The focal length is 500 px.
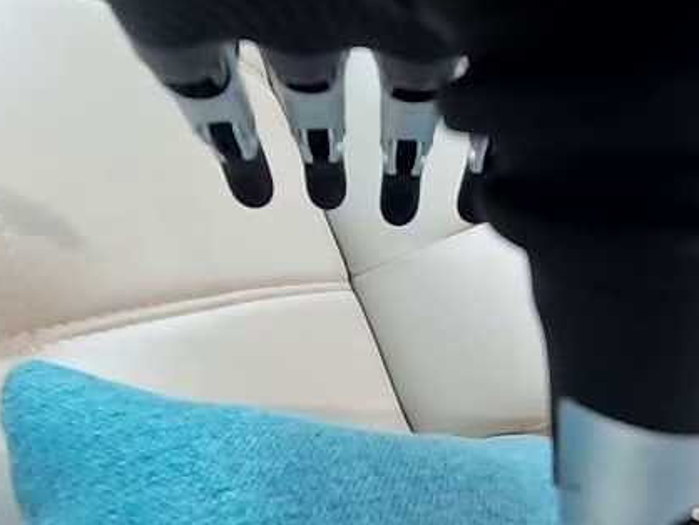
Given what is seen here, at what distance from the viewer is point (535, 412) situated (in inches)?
15.76

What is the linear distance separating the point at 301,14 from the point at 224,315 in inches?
9.24

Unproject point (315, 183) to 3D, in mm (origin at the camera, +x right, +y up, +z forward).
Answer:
(-11, 25, 170)

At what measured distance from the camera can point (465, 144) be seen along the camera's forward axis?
42.9 cm

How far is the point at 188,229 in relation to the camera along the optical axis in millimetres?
290

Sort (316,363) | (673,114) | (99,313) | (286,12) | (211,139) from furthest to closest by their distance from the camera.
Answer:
(316,363) > (99,313) > (211,139) > (286,12) > (673,114)

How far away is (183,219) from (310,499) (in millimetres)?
190

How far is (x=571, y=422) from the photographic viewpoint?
2.35 inches

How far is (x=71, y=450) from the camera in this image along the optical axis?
161 mm

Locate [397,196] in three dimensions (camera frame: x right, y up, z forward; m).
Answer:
(0.017, 0.023, 0.181)

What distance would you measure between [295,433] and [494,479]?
0.217 feet

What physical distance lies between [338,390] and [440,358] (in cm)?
11.7

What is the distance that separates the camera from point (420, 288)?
0.428 m

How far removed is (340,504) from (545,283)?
117mm

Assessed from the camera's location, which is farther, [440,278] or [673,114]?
[440,278]

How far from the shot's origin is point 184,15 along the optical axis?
2.82 inches

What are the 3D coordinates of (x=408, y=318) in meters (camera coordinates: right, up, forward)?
(0.051, -0.048, 0.427)

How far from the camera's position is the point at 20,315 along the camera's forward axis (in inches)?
7.93

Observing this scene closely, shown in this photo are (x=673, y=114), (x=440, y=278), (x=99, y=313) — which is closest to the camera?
(x=673, y=114)

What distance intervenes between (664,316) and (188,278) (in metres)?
0.256

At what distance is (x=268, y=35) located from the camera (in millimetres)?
73

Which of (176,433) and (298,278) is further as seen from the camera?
(298,278)

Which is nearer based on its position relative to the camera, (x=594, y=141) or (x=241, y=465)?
(x=594, y=141)
